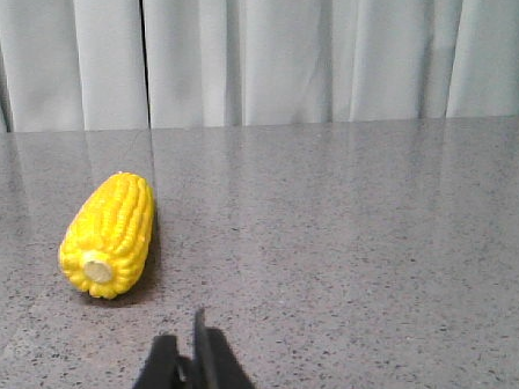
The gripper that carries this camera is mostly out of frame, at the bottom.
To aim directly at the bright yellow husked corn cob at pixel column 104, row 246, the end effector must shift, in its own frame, down.
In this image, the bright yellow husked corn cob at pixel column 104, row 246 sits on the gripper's left.
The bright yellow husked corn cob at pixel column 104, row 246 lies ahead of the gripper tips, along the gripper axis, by 20.3 cm.
